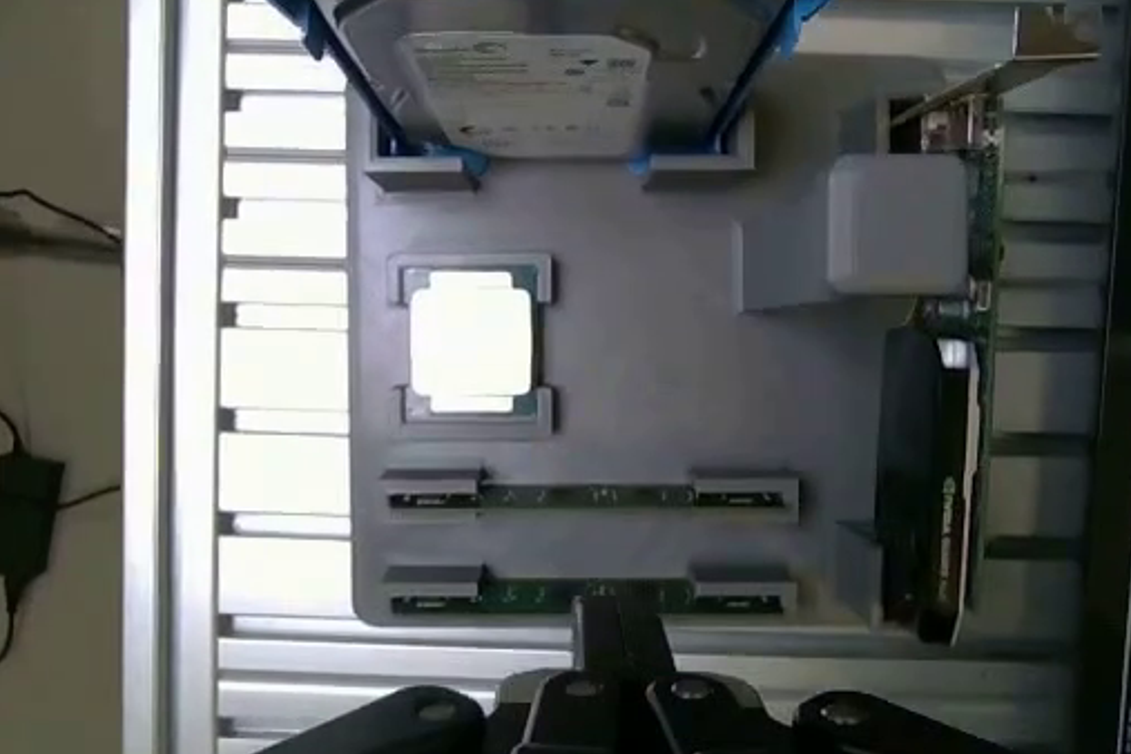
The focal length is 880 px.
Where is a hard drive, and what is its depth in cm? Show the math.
Position in the image: (545, 18)
Endpoints: (284, 13), (813, 13)
Size in pixels = 813 - 284 = 529 px
Actual size ≈ 11.3 cm
Distance = focal length * actual size / size in pixels = 880 * 11.3 / 529 = 18.8 cm
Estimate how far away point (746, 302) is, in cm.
30.8
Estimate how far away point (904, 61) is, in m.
0.32
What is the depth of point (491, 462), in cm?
32.0
